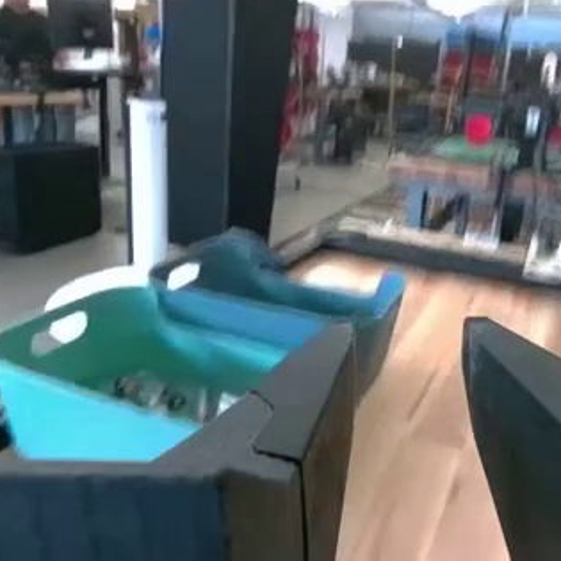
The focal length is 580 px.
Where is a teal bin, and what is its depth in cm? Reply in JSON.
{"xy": [72, 424], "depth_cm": 31.0}
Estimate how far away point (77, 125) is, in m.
4.086
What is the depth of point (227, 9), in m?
2.906
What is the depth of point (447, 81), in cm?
503.6
